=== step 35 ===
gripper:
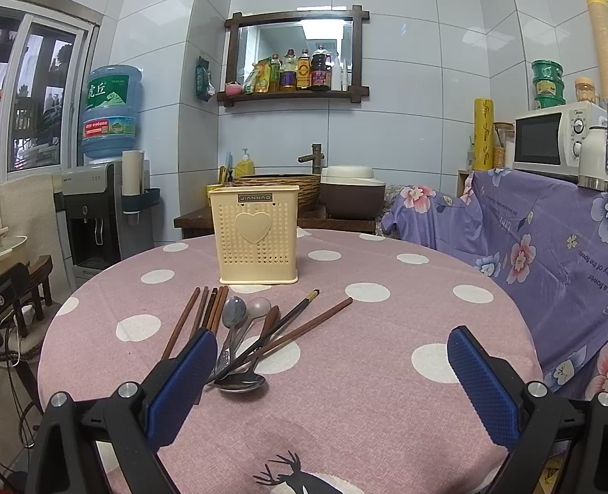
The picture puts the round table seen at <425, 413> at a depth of 19.5 centimeters.
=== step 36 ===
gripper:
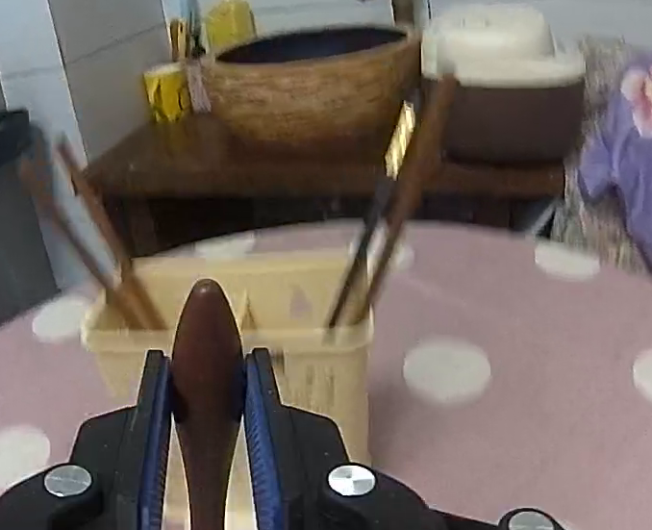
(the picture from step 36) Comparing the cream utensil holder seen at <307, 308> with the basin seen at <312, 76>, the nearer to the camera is the cream utensil holder.
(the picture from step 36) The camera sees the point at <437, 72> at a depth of 74.3 centimeters.
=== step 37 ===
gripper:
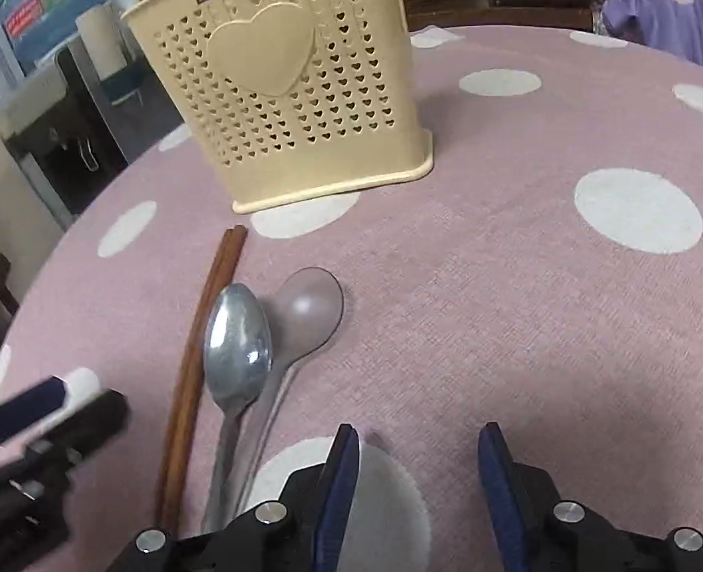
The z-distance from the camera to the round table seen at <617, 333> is 12.9 centimeters.
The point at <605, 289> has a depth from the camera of 14.3 centimeters.
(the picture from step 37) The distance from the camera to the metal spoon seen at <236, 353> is 16.0 centimeters.
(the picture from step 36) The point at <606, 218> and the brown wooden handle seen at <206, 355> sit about 76.4 centimeters from each other.
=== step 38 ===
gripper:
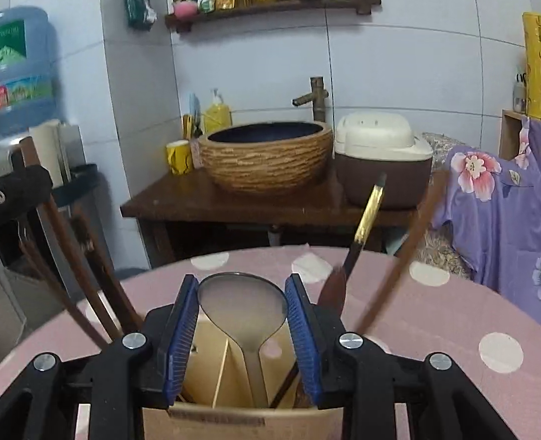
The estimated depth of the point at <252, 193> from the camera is 77.9 centimeters.
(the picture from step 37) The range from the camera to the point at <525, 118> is 25.0 centimeters.
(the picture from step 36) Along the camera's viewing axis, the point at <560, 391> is 41.9 centimeters out.
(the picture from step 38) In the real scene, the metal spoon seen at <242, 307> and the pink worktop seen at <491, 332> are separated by 37.8 centimeters, point to point.
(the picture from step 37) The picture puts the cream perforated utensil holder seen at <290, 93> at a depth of 19.8 centimeters.
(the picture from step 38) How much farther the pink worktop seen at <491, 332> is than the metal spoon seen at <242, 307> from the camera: 18.6 centimeters.
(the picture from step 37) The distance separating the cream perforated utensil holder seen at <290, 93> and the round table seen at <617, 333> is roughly 19.0 centimeters.
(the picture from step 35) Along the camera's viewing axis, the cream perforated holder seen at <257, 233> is 44.5 centimeters out.
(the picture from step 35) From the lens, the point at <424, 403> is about 20.7 centimeters away.
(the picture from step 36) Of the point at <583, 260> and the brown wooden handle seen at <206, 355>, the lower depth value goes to the brown wooden handle seen at <206, 355>.
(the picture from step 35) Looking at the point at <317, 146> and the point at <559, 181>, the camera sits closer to the point at <559, 181>.
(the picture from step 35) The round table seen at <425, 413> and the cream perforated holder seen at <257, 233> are 34.3 centimeters apart.
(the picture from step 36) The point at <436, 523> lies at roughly 7.2 centimeters from the camera.
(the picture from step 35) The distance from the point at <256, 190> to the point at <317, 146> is 96.2 centimeters.
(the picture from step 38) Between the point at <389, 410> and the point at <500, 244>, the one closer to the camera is the point at <389, 410>.
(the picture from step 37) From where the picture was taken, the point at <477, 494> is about 11.0 centimeters away.
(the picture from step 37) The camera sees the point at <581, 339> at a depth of 13.2 centimeters.
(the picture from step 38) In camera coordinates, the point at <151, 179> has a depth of 96.5 centimeters.
